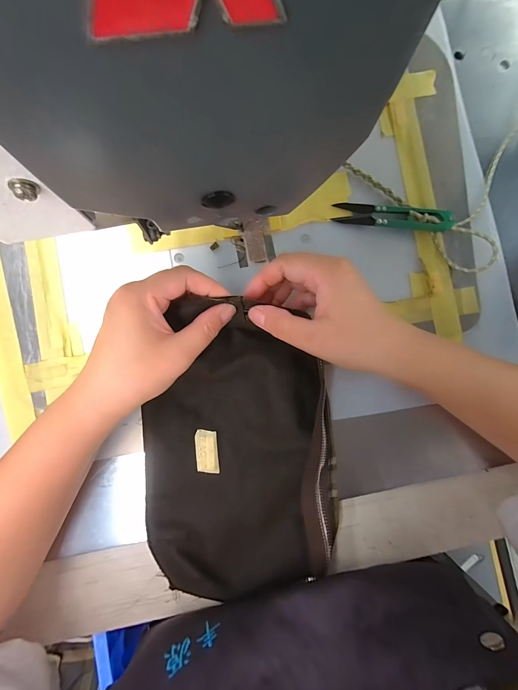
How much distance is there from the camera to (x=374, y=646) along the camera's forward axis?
182mm

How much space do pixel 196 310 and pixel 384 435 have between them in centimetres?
34.1

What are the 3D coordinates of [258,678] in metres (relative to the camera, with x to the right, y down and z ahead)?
(0.000, 0.201, 0.172)

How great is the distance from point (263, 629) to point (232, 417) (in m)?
0.143

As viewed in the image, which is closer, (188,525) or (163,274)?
(163,274)

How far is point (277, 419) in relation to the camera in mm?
235

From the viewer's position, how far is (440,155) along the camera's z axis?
275mm

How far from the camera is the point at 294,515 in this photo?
9.46 inches

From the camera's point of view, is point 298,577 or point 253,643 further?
point 298,577

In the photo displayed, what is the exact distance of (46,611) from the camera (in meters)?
0.237

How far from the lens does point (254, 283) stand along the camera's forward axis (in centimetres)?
21.5

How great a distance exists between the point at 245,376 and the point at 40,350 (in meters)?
0.175

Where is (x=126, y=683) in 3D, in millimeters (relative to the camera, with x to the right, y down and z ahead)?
(-86, 219, 185)

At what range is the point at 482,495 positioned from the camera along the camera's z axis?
0.879ft

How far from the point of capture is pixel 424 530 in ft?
0.861

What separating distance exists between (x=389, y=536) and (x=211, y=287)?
271 mm

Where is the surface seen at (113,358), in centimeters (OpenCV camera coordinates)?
(-9.1, 0.8, 17.8)

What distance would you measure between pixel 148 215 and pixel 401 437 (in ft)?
1.332

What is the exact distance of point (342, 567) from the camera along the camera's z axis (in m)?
0.255

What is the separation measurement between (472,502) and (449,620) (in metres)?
0.116

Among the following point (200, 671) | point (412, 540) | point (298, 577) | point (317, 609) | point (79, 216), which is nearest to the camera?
point (79, 216)

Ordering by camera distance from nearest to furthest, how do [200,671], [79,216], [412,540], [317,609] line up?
[79,216] < [200,671] < [317,609] < [412,540]

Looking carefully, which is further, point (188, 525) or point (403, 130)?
point (403, 130)
